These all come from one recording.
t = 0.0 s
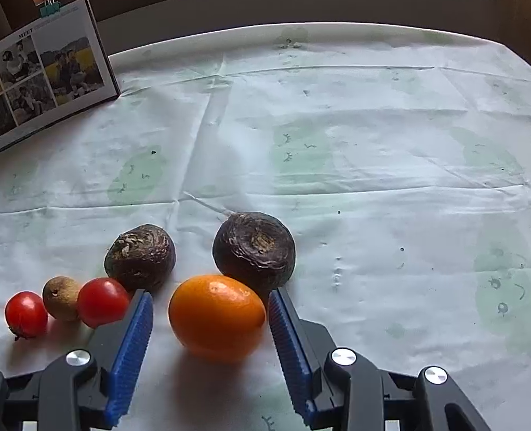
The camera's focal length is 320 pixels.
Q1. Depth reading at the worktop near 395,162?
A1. Approximately 8.1 inches.

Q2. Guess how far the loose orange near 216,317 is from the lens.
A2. About 4.5 inches from the camera.

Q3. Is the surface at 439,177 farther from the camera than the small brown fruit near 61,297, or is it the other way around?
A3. I'd go with the surface at 439,177.

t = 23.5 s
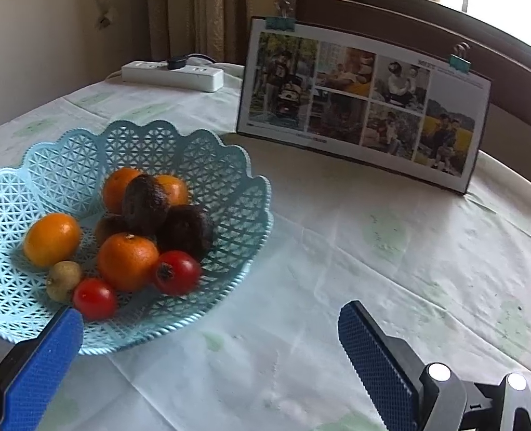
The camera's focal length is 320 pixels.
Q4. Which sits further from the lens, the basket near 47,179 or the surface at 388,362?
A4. Farther: the basket near 47,179

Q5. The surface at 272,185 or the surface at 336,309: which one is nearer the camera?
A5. The surface at 336,309 is closer.

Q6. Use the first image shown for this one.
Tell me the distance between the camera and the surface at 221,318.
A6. Close to 4.5 inches.

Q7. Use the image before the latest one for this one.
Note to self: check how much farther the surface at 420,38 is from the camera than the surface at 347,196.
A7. The surface at 420,38 sits 6.5 inches further back.

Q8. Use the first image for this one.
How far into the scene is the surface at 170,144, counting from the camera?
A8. 9.8 inches.

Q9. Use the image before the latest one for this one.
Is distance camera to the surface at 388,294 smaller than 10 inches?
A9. Yep.

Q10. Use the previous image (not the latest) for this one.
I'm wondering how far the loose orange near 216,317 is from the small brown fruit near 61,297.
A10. Roughly 3.5 inches in a straight line.

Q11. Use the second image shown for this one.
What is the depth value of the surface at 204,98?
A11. It's 17.5 inches away.

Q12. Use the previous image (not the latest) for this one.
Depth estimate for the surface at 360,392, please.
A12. 2.6 inches.

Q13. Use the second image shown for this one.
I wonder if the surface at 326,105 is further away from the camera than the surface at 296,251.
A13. Yep.

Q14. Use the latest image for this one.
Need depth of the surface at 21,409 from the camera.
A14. Depth: 2.0 inches.

